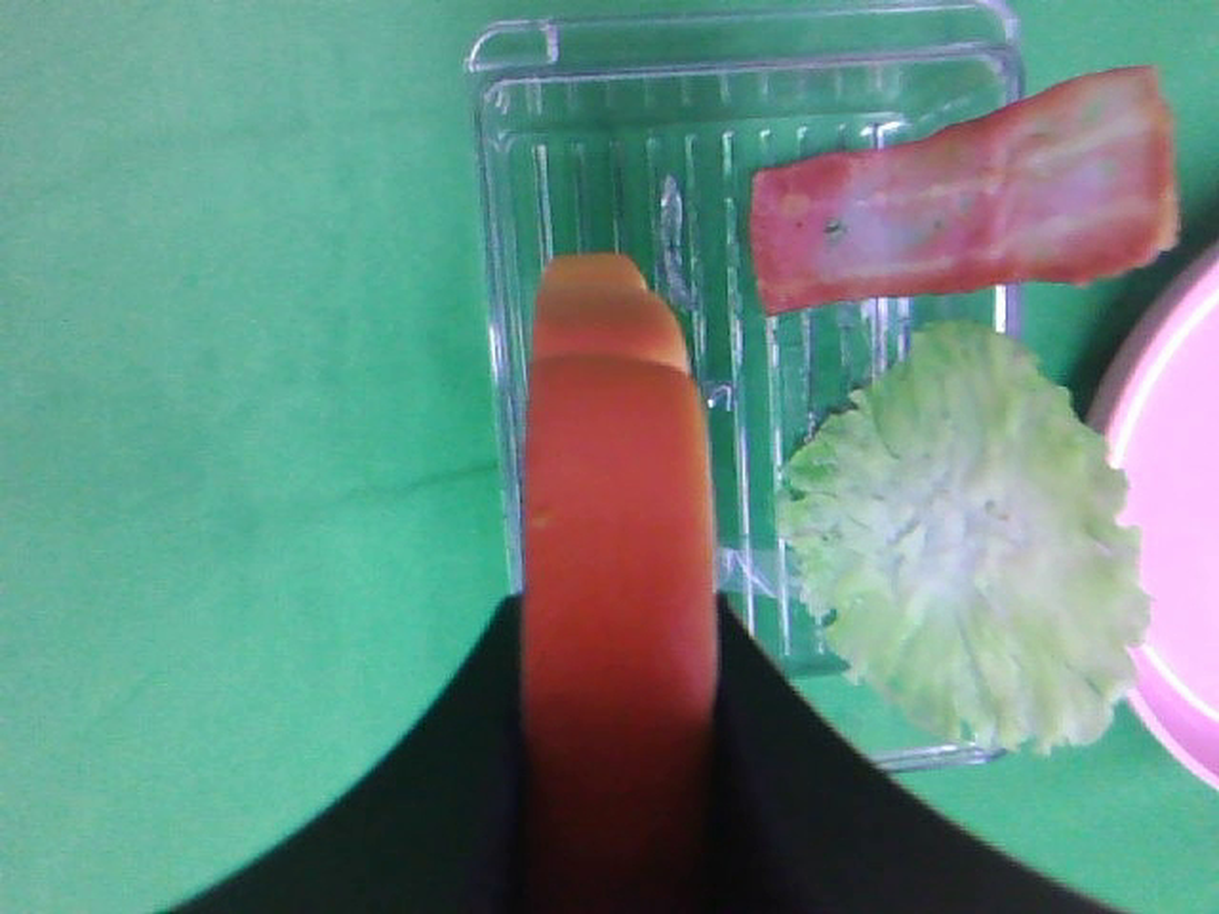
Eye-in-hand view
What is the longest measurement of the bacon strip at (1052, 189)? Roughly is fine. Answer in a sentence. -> Measured end to end, the bacon strip at (1052, 189) is approximately 4 in.
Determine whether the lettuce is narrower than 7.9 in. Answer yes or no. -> yes
